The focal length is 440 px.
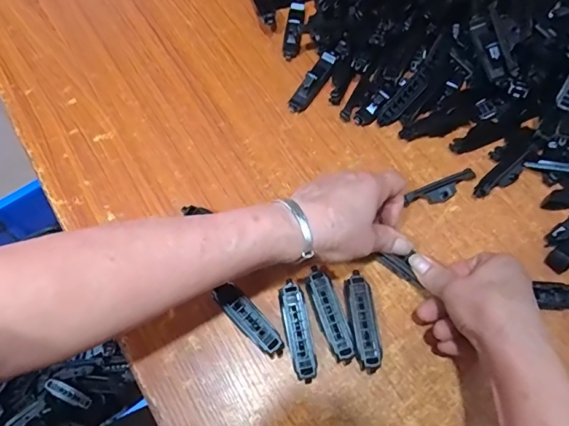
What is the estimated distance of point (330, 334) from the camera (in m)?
0.37

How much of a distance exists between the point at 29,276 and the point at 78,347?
0.05 meters

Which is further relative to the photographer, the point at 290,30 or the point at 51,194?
the point at 290,30

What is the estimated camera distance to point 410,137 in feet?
1.52

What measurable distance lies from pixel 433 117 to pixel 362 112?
0.07 metres

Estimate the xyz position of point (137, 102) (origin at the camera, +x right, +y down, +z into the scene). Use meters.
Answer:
(-0.157, -0.117, 0.473)

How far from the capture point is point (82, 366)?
69.2 centimetres

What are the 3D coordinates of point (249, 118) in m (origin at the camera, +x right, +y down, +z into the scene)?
(-0.037, -0.102, 0.476)

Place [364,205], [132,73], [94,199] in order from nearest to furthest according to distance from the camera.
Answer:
[364,205] < [94,199] < [132,73]

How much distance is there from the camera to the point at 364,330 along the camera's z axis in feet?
1.22

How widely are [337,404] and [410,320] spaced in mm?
97

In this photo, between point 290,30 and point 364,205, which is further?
point 290,30

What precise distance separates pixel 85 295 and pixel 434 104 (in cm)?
38.4

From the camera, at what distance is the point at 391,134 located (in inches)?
18.51

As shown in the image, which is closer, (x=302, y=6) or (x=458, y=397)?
(x=458, y=397)

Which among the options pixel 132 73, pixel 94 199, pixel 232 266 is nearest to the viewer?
pixel 232 266

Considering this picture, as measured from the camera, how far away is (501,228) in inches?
17.02

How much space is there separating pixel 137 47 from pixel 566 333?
1.716ft

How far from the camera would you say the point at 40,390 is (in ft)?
2.25

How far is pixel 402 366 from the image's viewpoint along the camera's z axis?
37.8 centimetres

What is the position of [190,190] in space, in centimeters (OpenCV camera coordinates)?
(-9.3, -2.2, 43.9)

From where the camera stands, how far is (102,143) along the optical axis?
1.497 ft

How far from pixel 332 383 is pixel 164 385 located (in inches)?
5.48
